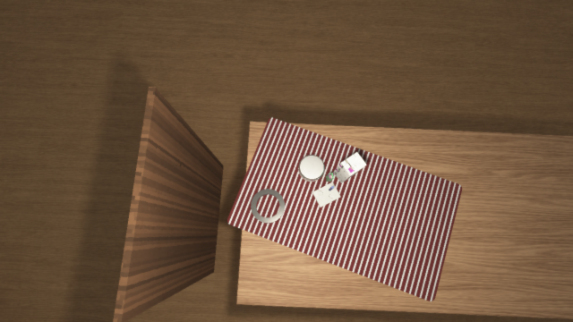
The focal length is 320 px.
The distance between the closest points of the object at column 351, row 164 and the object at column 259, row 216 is 0.19 m.
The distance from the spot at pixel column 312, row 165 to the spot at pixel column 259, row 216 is 0.24 m.
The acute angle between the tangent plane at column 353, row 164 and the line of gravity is 90 degrees.
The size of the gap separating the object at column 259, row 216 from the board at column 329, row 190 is 0.10 m.
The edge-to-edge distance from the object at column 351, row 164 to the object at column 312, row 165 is 0.03 m.
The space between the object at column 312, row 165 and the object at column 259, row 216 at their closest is 0.09 m.
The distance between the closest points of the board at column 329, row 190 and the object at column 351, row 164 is 0.02 m.
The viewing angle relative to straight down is 13 degrees.
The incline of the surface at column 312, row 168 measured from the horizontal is 0 degrees.
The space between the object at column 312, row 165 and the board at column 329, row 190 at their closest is 0.03 m.
